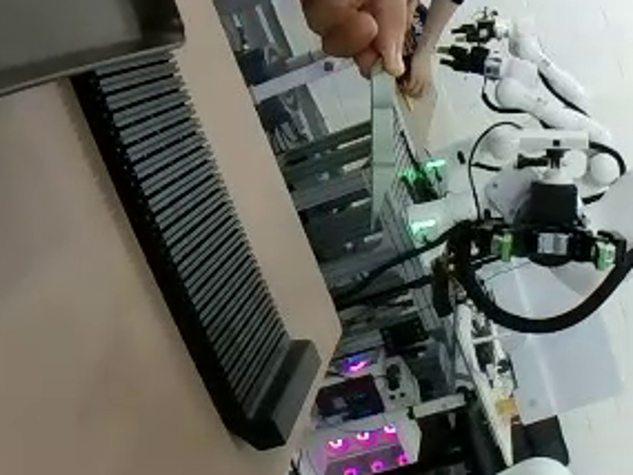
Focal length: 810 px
farther object (the spot at 427,398 | the spot at 240,251)	The spot at 427,398
farther object (the spot at 496,211 | the spot at 336,169)	The spot at 336,169
farther object (the spot at 223,154 | the spot at 109,158)	The spot at 223,154
estimated 3D distance, the spot at 223,154 to the spot at 496,211	31.7 centimeters
